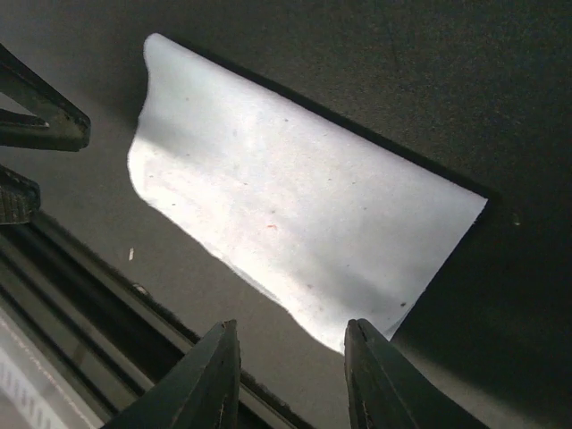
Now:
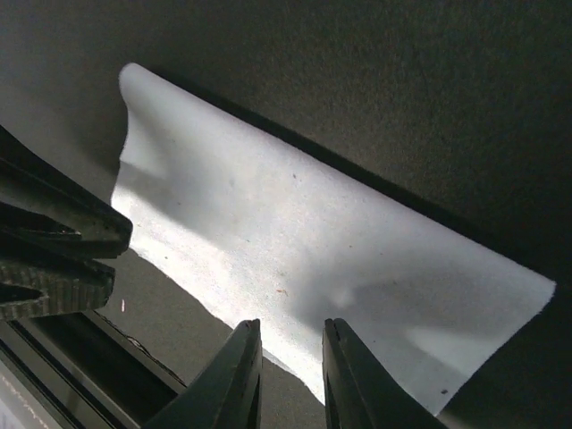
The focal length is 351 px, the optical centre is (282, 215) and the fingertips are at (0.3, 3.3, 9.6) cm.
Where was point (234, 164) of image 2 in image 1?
[237, 115]
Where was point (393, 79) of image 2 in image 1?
[368, 43]
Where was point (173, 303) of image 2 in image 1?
[177, 248]
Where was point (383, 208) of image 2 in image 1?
[356, 144]
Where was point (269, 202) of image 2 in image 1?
[265, 147]
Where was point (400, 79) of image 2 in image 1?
[373, 42]
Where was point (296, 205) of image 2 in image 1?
[287, 147]
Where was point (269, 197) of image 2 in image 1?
[265, 142]
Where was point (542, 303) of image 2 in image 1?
[475, 215]
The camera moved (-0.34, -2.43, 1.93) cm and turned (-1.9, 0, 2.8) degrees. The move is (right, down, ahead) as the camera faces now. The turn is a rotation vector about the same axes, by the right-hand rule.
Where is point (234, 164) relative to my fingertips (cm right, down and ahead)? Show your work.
Match in image 1: (237, 115)
Lens distortion: small
Corrected for the turn = (237, 115) rotated by (1.9, 0, -2.8) degrees = (231, 105)
Shift in y = 105 − 164 = -59 px
Pixels from centre = 105 − 215 = -110 px
Depth = (focal length × move down − pixels from centre × move ahead) ÷ shift = (351 × (-2.43) − (-110) × 1.93) ÷ (-59) = (-852.93 − (-212.3)) ÷ (-59) = -640.63 ÷ (-59) = 10.9 cm
Right of the camera = (x − centre x) × depth ÷ focal length = (234 − 282) × 10.9 ÷ 351 = -1.5 cm
Down from the camera = (y − centre y) × depth ÷ focal length = (164 − 215) × 10.9 ÷ 351 = -1.6 cm
From the fingertips = (right, down, depth) − fingertips = (-1.5, -1.6, 10.9) − (0.3, 3.3, 9.6) = (-1.8, -4.9, 1.3) cm
Between the fingers? no
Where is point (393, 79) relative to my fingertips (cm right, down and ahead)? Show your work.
Match in image 1: (368, 43)
Lens distortion: small
Corrected for the turn = (368, 43) rotated by (1.9, 0, -2.8) degrees = (361, 24)
Shift in y = 24 − 79 = -55 px
Pixels from centre = 24 − 215 = -191 px
Depth = (focal length × move down − pixels from centre × move ahead) ÷ shift = (351 × (-2.43) − (-191) × 1.93) ÷ (-55) = (-852.93 − (-368.63)) ÷ (-55) = -484.3 ÷ (-55) = 8.8 cm
Right of the camera = (x − centre x) × depth ÷ focal length = (393 − 282) × 8.8 ÷ 351 = 2.8 cm
Down from the camera = (y − centre y) × depth ÷ focal length = (79 − 215) × 8.8 ÷ 351 = -3.4 cm
From the fingertips = (right, down, depth) − fingertips = (2.8, -3.4, 8.8) − (0.3, 3.3, 9.6) = (2.5, -6.7, -0.8) cm
Between the fingers? no
